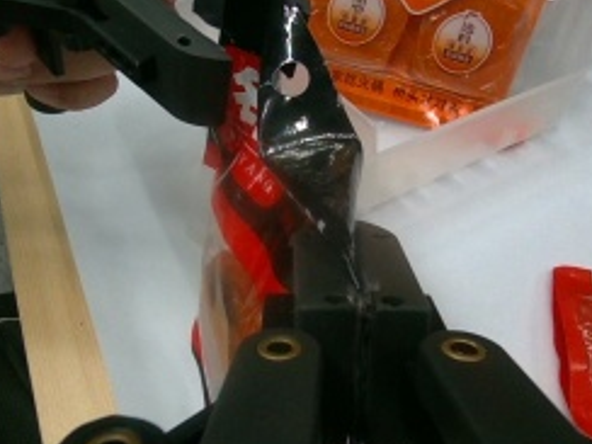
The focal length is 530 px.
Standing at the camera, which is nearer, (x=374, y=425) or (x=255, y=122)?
(x=374, y=425)

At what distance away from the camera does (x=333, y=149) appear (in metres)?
0.108

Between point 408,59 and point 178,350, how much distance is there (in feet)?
0.747

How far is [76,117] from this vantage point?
391 mm

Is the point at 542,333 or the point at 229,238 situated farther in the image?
the point at 542,333

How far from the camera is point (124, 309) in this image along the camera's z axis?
0.902 feet

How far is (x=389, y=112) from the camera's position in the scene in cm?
35.8

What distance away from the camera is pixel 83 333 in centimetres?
28.1

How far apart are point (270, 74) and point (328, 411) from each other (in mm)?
67

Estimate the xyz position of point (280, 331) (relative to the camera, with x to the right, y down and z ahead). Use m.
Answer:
(-0.002, 0.016, 0.076)

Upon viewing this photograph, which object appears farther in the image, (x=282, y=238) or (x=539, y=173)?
(x=539, y=173)

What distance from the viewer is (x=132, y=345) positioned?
260 millimetres

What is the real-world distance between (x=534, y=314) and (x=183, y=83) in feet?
0.698

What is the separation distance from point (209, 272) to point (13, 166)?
32.5cm

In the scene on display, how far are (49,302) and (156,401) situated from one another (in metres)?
0.104

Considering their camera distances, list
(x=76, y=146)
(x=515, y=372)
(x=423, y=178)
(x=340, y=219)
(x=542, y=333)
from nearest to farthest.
(x=515, y=372) < (x=340, y=219) < (x=542, y=333) < (x=423, y=178) < (x=76, y=146)

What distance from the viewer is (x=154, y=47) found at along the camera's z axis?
0.414ft

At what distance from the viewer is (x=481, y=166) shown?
334 mm

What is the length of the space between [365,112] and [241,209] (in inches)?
10.66

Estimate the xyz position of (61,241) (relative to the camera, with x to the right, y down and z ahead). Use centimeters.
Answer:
(-14.7, 1.2, 32.7)

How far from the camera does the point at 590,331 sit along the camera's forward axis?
23.5cm

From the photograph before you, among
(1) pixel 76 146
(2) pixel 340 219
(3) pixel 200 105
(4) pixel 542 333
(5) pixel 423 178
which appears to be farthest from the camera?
(1) pixel 76 146

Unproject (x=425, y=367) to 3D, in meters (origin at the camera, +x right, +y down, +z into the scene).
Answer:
(0.017, 0.020, 0.071)
